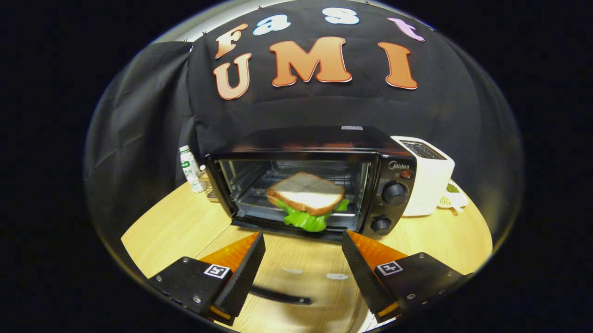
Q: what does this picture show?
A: a gripper in front of a black toaster oven with a sandwich in it, on a wooden table with a black cloth backdrop.
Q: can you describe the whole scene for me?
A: a black toaster oven sits on a light wooden table with a sandwich and some green lettuce at its opening, and a white appliance stands to its right. behind it hangs a black cloth with colourful letters reading "fast umi". two gripper fingers with orange parts reach in from the bottom of the fisheye view.
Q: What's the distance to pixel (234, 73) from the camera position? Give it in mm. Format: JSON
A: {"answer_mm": 582}
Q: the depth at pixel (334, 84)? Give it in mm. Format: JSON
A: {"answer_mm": 516}
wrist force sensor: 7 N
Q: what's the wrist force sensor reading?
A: the wrist force sensor reads 7 N.
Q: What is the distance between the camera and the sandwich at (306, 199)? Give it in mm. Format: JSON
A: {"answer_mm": 220}
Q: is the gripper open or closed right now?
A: open
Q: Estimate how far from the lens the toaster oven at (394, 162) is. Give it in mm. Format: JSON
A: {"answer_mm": 150}
